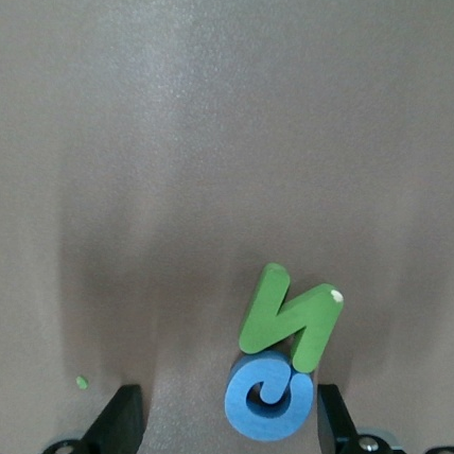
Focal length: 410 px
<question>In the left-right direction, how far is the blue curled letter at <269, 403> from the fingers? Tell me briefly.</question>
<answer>Around 1.6cm right.</answer>
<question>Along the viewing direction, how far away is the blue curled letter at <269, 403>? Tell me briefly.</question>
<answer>Maybe 15.0cm.</answer>
